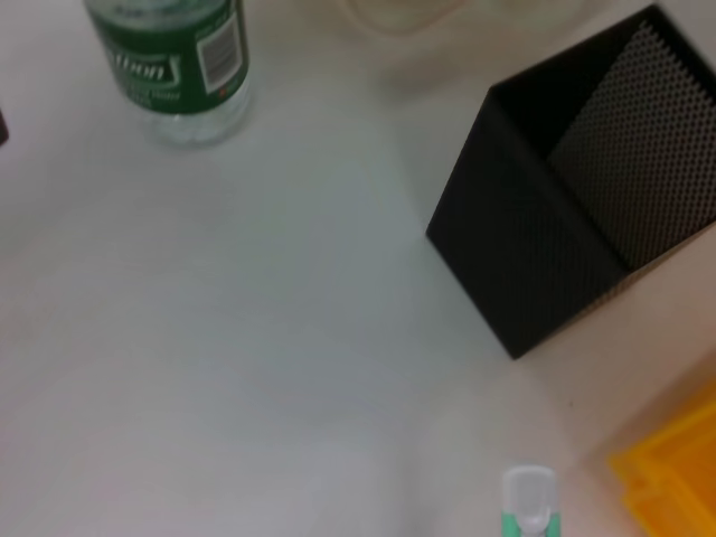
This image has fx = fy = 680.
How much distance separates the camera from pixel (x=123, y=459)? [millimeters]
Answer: 267 millimeters.
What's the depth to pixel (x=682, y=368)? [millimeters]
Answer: 302 millimeters.
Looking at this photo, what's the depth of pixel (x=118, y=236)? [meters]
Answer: 0.298 meters.
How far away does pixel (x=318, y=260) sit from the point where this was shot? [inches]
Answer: 11.9 inches.
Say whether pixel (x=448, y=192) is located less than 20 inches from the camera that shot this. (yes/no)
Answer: Yes.
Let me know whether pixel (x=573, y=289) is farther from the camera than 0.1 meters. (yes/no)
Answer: Yes.
